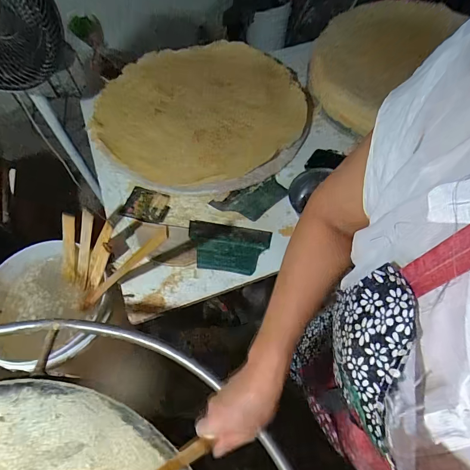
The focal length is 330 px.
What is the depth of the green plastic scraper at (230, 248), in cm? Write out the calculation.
Opposite edges: (188, 235), (269, 247)
Physical size: about 18.9 cm
Size in pixels = sqrt((269 - 188)^2 + (247 - 235)^2) = 82 px
Distance = focal length * physical size / size in pixels = 330 * 18.9 / 82 = 76.1 cm
